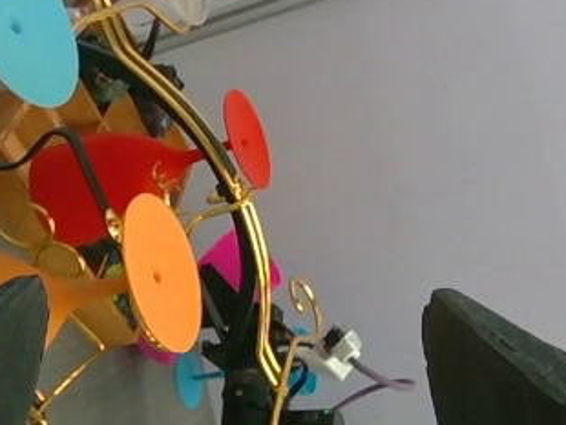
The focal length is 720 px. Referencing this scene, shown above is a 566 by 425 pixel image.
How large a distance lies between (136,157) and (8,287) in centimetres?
39.4

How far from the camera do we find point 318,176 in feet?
3.320

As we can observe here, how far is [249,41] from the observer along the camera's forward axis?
3.393ft

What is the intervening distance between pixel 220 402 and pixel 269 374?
0.394 metres

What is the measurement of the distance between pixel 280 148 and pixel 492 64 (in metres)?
0.305

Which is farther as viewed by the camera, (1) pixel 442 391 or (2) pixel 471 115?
(2) pixel 471 115

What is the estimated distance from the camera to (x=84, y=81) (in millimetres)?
748

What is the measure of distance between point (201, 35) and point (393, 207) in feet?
1.222

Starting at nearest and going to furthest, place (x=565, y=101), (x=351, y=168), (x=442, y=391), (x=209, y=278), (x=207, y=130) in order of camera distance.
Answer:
(x=442, y=391), (x=207, y=130), (x=209, y=278), (x=565, y=101), (x=351, y=168)

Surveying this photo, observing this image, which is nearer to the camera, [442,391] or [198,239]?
[442,391]

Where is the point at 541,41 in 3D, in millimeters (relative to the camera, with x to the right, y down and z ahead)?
(330, -220, 932)

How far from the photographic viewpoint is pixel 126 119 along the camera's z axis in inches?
34.03

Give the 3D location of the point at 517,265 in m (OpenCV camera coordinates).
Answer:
(0.303, 0.068, 0.943)

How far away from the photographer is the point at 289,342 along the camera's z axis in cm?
70.1

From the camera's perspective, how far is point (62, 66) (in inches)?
12.34

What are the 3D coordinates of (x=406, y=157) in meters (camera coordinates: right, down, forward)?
(0.166, -0.074, 0.979)

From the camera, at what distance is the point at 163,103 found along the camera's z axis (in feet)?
1.305

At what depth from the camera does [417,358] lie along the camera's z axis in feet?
3.217

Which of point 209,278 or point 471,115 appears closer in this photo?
point 209,278

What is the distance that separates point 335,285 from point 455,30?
15.00 inches

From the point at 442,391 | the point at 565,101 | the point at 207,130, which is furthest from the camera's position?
the point at 565,101

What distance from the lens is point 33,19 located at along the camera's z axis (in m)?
0.305

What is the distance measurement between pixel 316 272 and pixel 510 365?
3.004 ft
